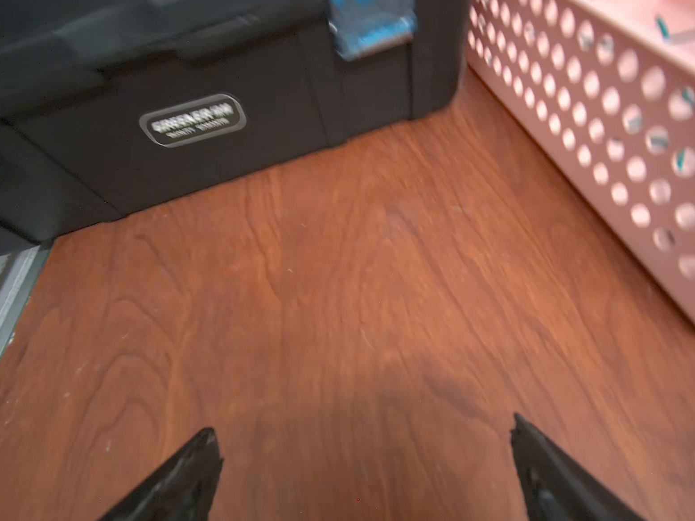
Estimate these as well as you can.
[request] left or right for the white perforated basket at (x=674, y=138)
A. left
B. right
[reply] B. right
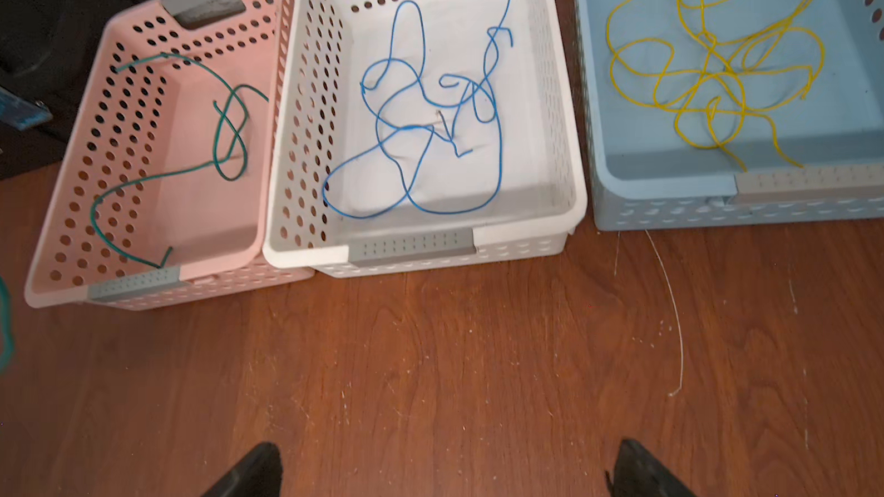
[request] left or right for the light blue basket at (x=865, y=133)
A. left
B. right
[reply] B. right
